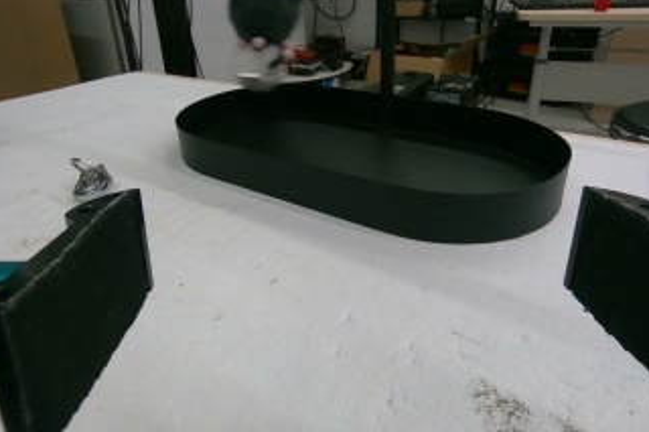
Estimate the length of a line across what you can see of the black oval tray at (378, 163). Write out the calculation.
Physical span: about 24.5 cm
Opposite edges: (179, 134), (562, 191)
Span in pixels = sqrt((562 - 179)^2 + (191 - 134)^2) = 387 px
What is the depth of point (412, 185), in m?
0.290
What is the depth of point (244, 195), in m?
0.288
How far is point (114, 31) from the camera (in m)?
2.036
